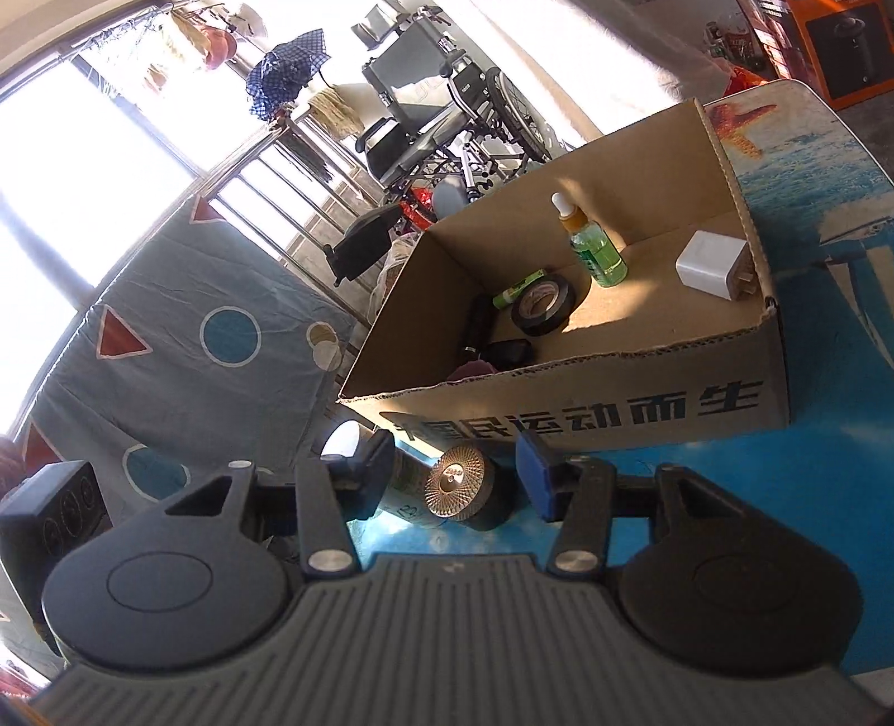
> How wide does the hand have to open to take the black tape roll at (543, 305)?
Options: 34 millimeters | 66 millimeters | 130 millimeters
66 millimeters
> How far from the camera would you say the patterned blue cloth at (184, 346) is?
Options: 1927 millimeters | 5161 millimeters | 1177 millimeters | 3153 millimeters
1177 millimeters
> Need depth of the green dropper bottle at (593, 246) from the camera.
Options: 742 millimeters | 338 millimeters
338 millimeters
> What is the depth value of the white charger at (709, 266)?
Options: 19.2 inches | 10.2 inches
10.2 inches
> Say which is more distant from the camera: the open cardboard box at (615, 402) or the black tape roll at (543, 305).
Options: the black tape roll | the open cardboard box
the black tape roll
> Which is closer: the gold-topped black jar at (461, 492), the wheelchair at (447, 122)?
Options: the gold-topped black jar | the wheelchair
the gold-topped black jar
